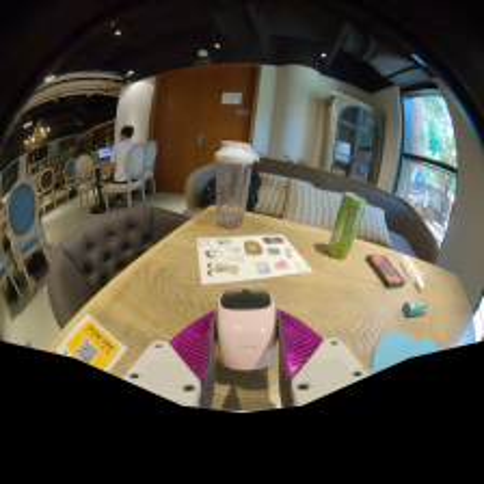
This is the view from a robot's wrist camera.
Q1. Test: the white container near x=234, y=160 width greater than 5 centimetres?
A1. yes

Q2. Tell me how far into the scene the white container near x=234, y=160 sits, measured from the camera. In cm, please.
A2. approx. 39.8 centimetres

